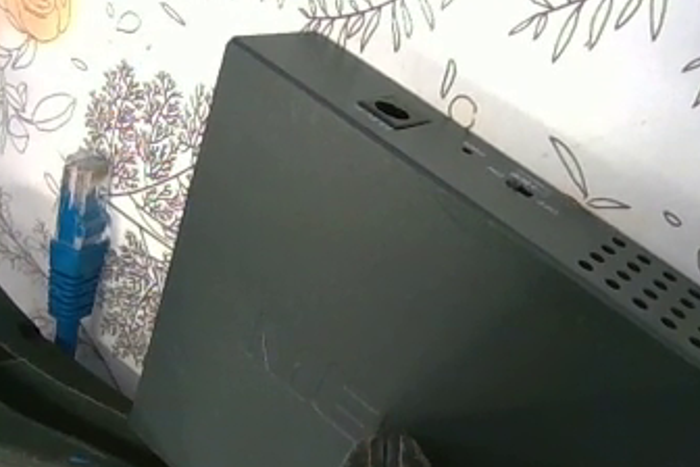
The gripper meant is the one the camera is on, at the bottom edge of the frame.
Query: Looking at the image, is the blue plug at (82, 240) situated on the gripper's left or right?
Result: left
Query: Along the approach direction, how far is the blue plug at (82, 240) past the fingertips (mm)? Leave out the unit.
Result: 78
